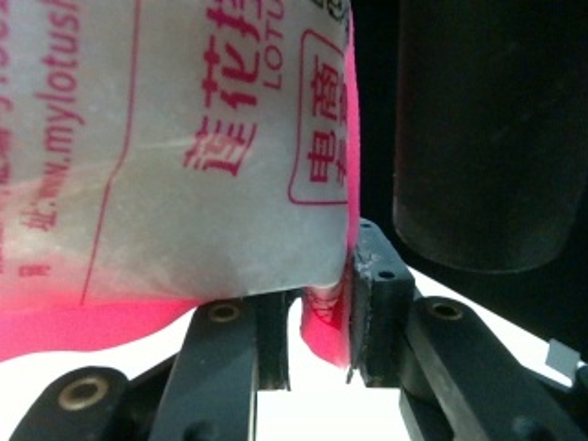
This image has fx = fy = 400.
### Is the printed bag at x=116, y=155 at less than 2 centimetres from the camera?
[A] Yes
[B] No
B

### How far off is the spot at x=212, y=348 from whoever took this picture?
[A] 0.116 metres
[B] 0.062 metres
B

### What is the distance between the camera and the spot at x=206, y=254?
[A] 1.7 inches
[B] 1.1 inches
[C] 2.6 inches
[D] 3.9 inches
C

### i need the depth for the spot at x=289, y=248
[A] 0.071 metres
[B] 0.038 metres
A

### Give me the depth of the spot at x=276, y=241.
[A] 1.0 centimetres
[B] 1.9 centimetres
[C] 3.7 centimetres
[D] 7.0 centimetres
D

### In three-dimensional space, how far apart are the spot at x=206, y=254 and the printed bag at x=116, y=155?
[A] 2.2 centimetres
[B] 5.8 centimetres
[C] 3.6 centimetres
A

